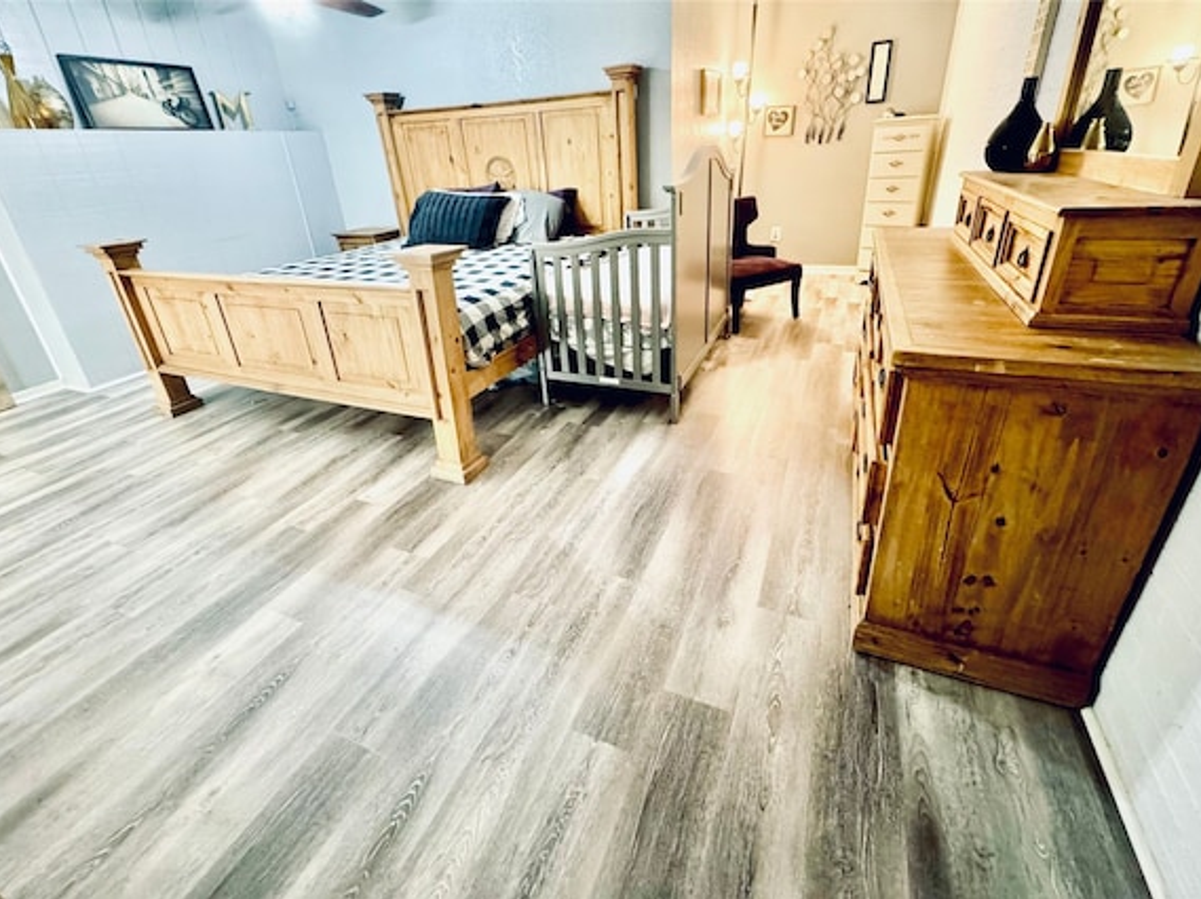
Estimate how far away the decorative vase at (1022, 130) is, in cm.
186.8
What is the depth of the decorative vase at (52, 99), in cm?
329.6
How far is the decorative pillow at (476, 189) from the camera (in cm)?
413.7
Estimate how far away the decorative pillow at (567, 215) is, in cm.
405.9
